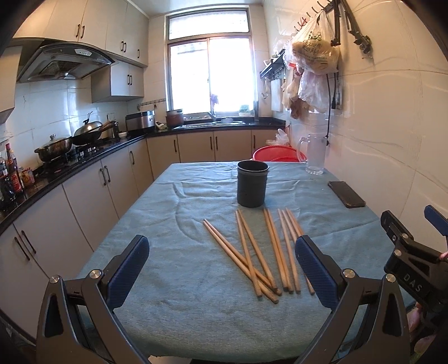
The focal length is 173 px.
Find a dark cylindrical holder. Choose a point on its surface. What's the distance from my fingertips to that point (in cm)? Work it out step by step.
Where the fingertips would meet: at (222, 231), depth: about 13.1 cm
Dark cylindrical holder: at (252, 183), depth: about 40.0 cm
Ahead = object depth - fingertip depth = 40.0 - 13.1 = 26.9 cm
Right of the fingertips: about 6.9 cm
Down from the fingertips: about -4.2 cm
Total distance = sqrt(ahead^2 + right^2 + down^2) = sqrt(26.9^2 + 6.9^2 + (-4.2)^2) = 28.1 cm
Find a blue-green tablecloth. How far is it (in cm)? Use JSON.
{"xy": [182, 202], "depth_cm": 46.2}
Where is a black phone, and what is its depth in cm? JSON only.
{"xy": [346, 194], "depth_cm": 44.1}
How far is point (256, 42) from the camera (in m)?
1.570
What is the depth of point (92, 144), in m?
1.112
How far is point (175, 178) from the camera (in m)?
0.611
